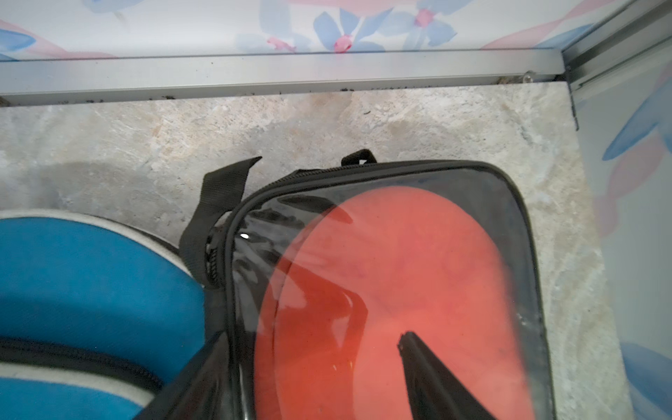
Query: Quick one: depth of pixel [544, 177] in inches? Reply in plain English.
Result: The camera is separated from pixel [544, 177] by 6.9 inches.
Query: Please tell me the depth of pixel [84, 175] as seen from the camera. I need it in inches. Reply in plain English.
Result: Measured from the camera, pixel [84, 175] is 5.0 inches away.
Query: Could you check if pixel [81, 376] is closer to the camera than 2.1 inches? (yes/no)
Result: No.
